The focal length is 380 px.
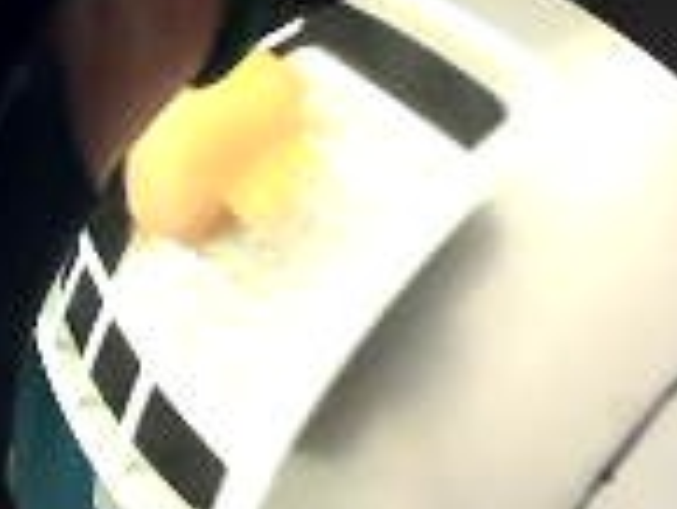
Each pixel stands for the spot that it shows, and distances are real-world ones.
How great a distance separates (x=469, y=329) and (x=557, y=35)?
35.0cm

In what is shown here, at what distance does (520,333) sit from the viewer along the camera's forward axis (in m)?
0.271

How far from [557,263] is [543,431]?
0.141 meters

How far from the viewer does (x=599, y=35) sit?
34.0 centimetres

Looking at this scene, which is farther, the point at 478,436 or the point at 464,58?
the point at 478,436

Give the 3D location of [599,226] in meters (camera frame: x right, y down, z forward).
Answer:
(0.218, -0.032, 0.275)

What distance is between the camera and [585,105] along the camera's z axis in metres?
0.315

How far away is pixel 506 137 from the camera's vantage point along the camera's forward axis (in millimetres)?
162

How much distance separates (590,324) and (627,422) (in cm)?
9.2

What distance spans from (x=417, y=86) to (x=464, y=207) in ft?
0.482

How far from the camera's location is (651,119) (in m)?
0.290

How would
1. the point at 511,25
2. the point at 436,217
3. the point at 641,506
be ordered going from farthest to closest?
1. the point at 511,25
2. the point at 641,506
3. the point at 436,217

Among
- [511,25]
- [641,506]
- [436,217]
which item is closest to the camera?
[436,217]

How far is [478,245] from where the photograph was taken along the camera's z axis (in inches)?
11.89

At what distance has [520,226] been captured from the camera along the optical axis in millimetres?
296

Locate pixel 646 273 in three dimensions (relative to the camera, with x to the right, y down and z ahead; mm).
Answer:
(256, 7, 250)

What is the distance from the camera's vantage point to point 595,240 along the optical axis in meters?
0.272

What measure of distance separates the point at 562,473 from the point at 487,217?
22.5 centimetres

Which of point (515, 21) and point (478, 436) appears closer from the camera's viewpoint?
point (478, 436)

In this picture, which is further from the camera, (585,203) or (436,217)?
(585,203)

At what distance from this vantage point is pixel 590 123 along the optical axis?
1.008ft

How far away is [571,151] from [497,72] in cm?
17.6

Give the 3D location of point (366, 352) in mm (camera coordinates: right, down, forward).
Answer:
(21, 77, 306)
